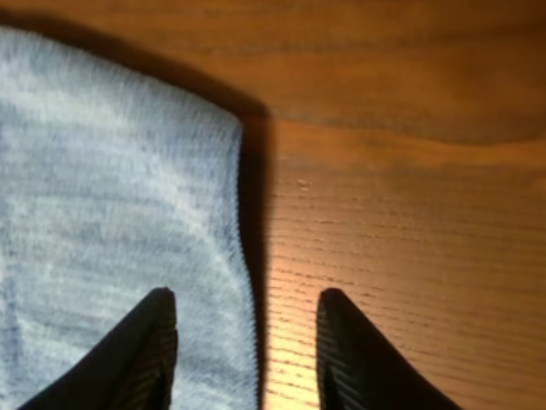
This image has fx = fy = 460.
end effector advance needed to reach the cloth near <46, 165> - 0.139 metres
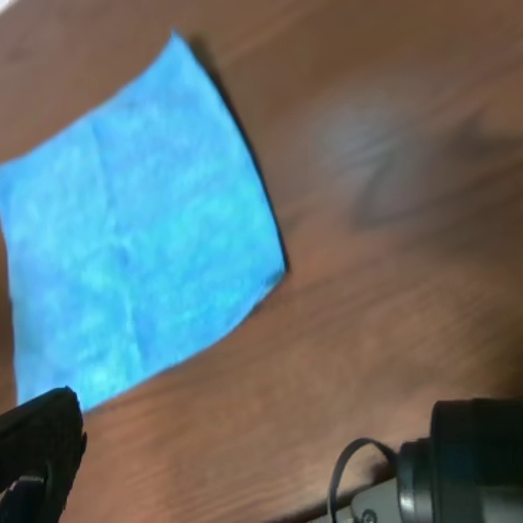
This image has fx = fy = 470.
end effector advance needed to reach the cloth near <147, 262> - 0.307 metres
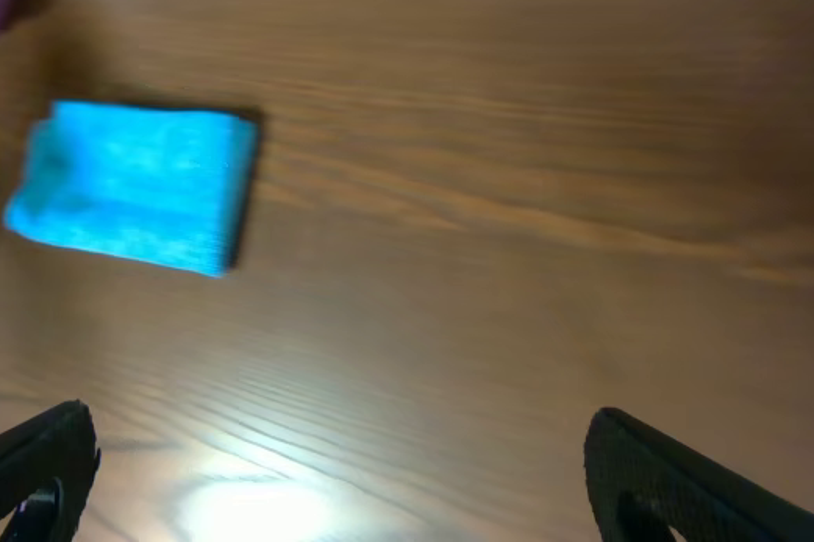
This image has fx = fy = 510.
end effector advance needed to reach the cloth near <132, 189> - 0.262 metres
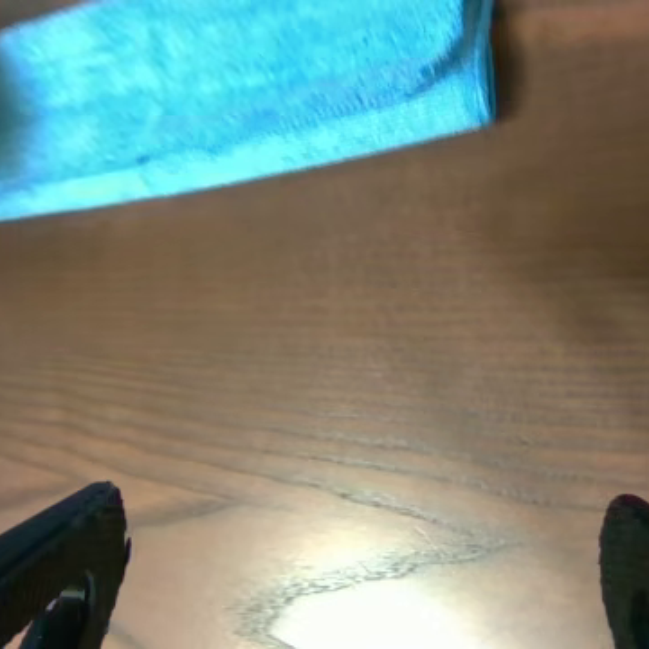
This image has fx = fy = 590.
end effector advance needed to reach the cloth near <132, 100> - 0.218 metres
